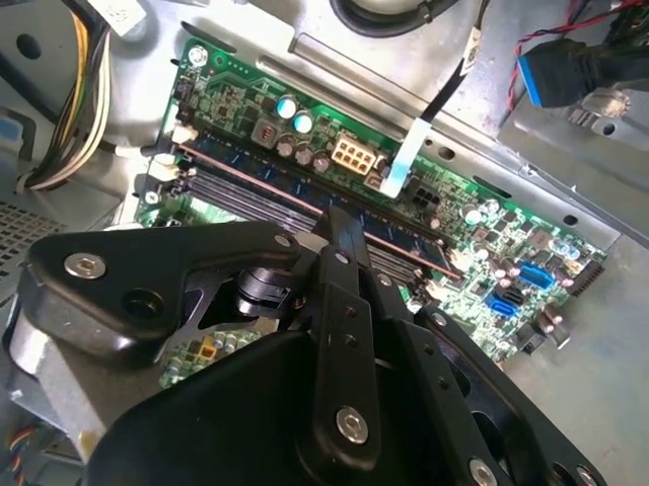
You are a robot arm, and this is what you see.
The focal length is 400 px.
Which one is closer to the lens, point x=248, y=354 or point x=242, y=199, in this image?
point x=248, y=354
Which one is closer to the lens, point x=111, y=56 or point x=214, y=367, in this image?
point x=214, y=367
Which one is closer to the lens, point x=538, y=332 or point x=623, y=369, in this image?
point x=623, y=369
